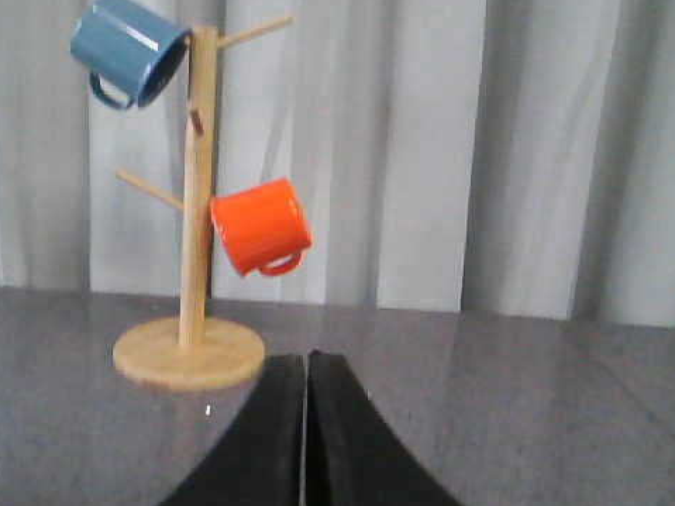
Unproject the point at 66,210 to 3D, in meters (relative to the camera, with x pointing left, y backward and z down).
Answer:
(0.290, -0.732, -0.045)

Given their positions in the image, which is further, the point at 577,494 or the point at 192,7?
the point at 192,7

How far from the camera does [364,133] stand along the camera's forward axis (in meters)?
0.727

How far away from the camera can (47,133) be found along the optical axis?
0.708 metres

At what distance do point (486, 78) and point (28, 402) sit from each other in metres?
0.526

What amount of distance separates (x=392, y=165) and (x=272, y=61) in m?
0.163

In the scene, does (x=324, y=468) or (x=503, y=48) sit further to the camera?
(x=503, y=48)

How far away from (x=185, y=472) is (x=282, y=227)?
8.03 inches

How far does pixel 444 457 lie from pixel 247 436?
444mm

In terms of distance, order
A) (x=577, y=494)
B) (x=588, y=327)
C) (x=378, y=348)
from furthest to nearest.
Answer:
1. (x=588, y=327)
2. (x=378, y=348)
3. (x=577, y=494)

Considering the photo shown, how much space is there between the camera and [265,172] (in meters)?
0.720

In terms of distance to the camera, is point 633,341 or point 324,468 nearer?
point 324,468

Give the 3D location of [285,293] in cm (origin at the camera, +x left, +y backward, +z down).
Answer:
(5.8, -76.7, 4.5)

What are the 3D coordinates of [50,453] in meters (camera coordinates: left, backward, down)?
(0.192, -0.460, 0.133)

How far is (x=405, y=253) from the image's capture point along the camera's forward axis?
75.7 centimetres

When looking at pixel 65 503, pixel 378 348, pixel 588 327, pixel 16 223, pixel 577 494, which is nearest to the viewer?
pixel 65 503

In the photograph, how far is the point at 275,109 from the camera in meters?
0.700

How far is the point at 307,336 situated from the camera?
0.683m

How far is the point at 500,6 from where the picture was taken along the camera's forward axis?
2.308 ft

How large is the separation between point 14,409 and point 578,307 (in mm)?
601

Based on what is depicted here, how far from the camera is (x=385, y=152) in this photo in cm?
72.8

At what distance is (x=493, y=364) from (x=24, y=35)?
0.562m

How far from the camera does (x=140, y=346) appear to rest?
1.970 feet
